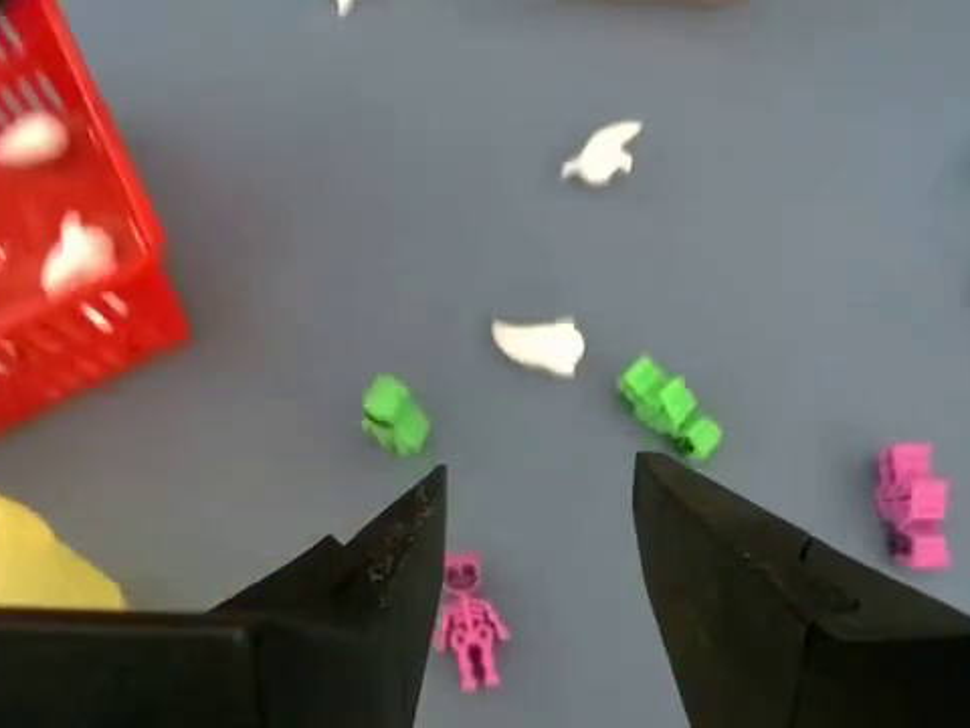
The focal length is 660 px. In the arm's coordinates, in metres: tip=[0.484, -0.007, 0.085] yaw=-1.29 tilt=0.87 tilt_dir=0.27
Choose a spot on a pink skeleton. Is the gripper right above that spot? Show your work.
Pink skeleton: pixel (469, 629)
Going straight down, the gripper lands at: (496, 591)
Offset right in the picture ≈ -0.008 m
Offset up in the picture ≈ -0.012 m
Picture right, in the arm's axes = (cos(yaw), sin(yaw)) = (cos(-1.29), sin(-1.29)) = (0.277, -0.961)
Picture up, in the arm's axes = (-sin(yaw), cos(yaw)) = (0.961, 0.277)
Move = offset right * picture right + offset up * picture up = -0.008 * (0.277, -0.961) + (-0.012) * (0.961, 0.277) = (-0.014, 0.004) m
Target = tip + move = (0.484, -0.007) + (-0.014, 0.004) = (0.470, -0.003) m
Length of the move = sqrt((-0.014)^2 + 0.004^2) = 0.015 m
Lined up (within 0.02 m)? 0.015 < 0.02, so yes
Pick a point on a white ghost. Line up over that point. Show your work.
White ghost: pixel (605, 158)
Going straight down, the gripper lands at: (496, 591)
Offset right in the picture ≈ 0.043 m
Offset up in the picture ≈ 0.153 m
Picture right, in the arm's axes = (cos(yaw), sin(yaw)) = (cos(-1.29), sin(-1.29)) = (0.277, -0.961)
Picture up, in the arm's axes = (-sin(yaw), cos(yaw)) = (0.961, 0.277)
Move = offset right * picture right + offset up * picture up = 0.043 * (0.277, -0.961) + 0.153 * (0.961, 0.277) = (0.159, 0.001) m
Target = tip + move = (0.484, -0.007) + (0.159, 0.001) = (0.643, -0.006) m
Length of the move = sqrt(0.159^2 + 0.001^2) = 0.159 m
Already lined up (within 0.02 m)? 0.159 >= 0.02, so no
